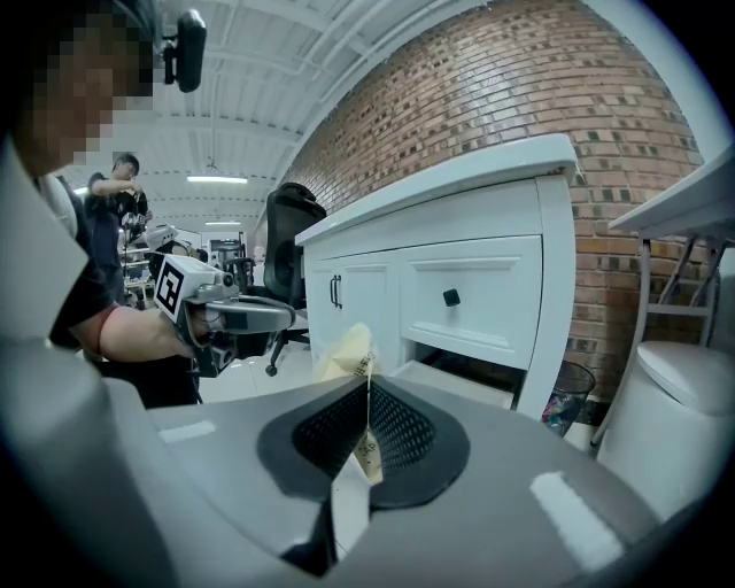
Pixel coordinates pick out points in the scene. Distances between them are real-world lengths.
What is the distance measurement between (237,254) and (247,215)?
3.759 ft

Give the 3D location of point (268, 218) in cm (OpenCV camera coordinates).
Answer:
(-57.1, -42.0, 86.7)

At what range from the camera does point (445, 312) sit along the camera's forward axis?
1.083ft

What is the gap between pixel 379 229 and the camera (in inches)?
17.37

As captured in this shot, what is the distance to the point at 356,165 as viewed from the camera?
114.9 cm

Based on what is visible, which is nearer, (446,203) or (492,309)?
(492,309)

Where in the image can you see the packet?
(351, 349)

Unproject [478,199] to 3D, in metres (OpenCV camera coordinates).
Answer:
(0.188, -0.160, 0.248)

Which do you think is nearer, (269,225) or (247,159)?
(269,225)

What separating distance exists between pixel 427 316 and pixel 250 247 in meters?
5.192

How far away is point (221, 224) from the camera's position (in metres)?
3.697

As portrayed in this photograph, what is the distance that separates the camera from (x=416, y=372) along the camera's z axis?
42.2cm

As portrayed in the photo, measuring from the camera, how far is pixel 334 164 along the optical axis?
1.371 metres

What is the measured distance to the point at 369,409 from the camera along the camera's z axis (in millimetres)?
98

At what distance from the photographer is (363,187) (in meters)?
1.122

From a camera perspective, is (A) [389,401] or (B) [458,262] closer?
(A) [389,401]

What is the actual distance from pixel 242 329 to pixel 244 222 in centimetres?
532.7

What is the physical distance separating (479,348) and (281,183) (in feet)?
12.798
